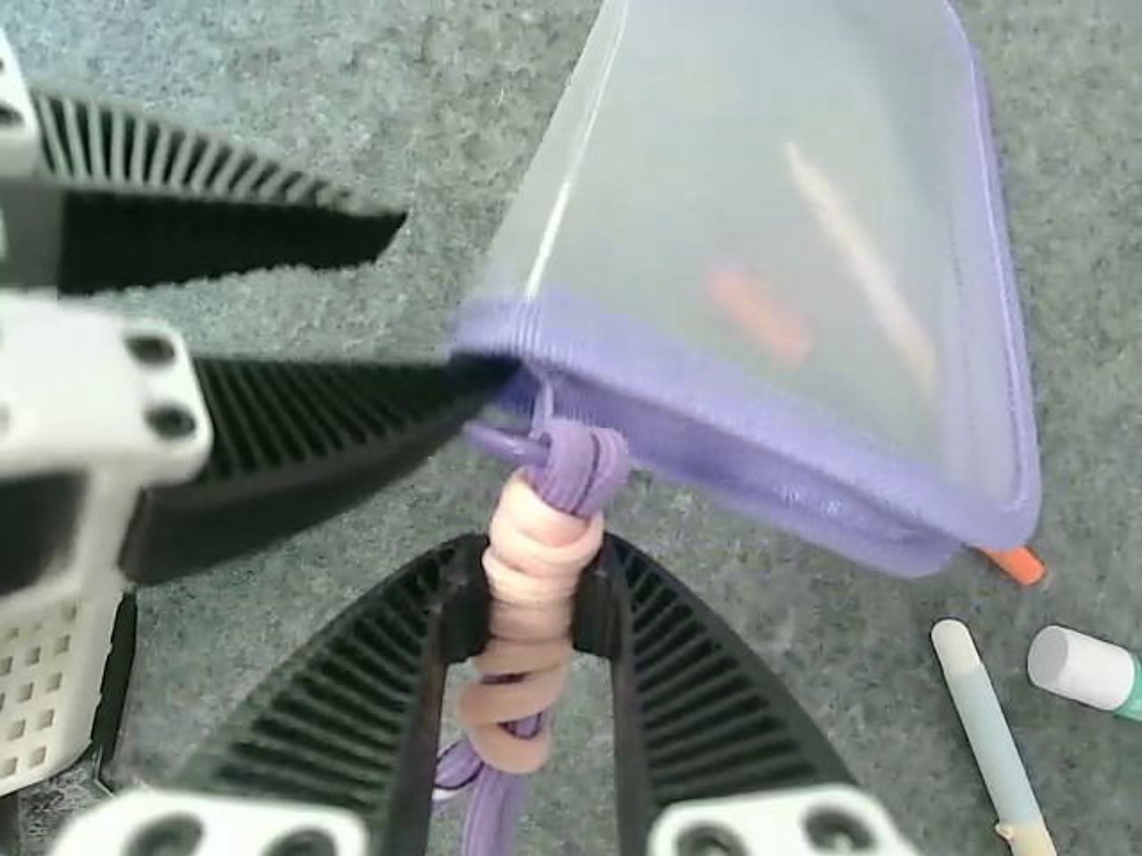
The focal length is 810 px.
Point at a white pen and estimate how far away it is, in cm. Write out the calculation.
Location: (966, 673)
Edges: (971, 748), (1011, 733)
Apparent span = √((1011 − 971)² + (748 − 733)²) = 43 px
True span ≈ 1.2 cm
Depth = focal length × true span ÷ apparent span = 810 × 1.2 ÷ 43 = 22.6 cm
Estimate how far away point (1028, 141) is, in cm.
27.2
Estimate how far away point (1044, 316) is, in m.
0.27
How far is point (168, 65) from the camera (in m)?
0.28
